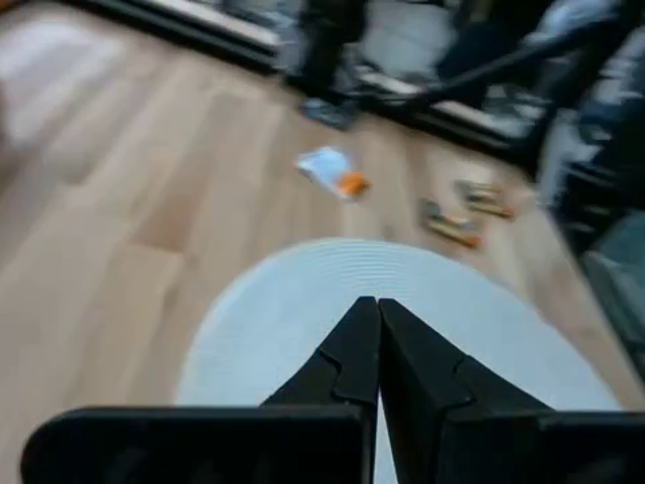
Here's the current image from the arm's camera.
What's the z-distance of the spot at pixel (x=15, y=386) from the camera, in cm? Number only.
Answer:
23.7
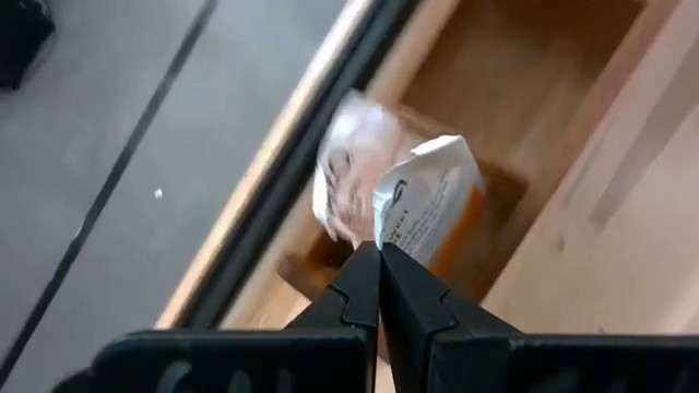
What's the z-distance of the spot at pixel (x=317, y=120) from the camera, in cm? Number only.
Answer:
20.4
